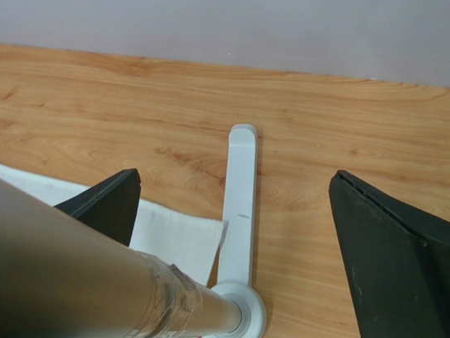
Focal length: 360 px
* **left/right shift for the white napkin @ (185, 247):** Left 5.0 cm.
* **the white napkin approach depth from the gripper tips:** 6.0 cm.
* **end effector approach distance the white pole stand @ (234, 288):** 1.3 cm.
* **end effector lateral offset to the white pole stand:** Left 0.1 cm.
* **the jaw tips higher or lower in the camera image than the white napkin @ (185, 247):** Higher.
